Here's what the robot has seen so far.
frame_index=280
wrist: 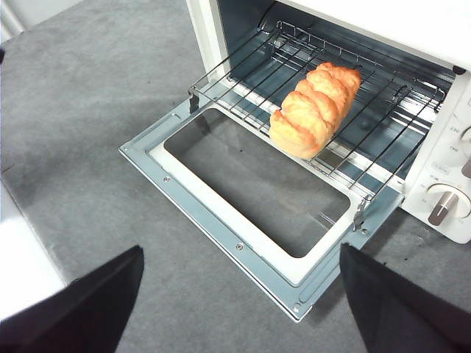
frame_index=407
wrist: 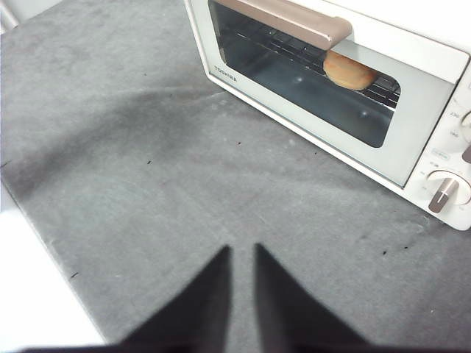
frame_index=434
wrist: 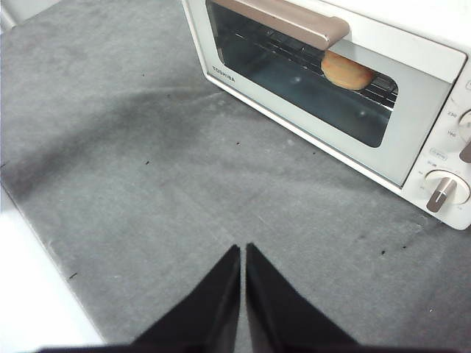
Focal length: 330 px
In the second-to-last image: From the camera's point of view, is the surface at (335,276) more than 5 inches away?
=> Yes.
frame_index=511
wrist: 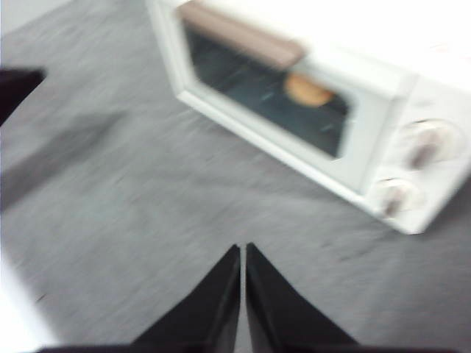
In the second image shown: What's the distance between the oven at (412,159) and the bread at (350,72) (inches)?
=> About 3.7 inches apart.
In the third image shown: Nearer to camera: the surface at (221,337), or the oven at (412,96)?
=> the surface at (221,337)
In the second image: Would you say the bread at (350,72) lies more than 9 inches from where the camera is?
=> Yes.
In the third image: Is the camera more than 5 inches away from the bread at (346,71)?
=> Yes.
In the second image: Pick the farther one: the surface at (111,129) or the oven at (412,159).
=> The surface at (111,129) lies farther out.
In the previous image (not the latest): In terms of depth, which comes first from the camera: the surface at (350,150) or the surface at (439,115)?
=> Should be the surface at (439,115).
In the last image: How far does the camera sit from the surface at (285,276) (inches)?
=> It's about 13.8 inches away.
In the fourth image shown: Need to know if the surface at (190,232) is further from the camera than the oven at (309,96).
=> Yes.
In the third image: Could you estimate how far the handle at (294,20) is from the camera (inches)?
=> It's 9.8 inches away.
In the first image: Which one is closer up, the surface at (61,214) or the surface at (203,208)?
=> Closer: the surface at (203,208)
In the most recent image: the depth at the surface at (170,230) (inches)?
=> Maybe 15.6 inches.
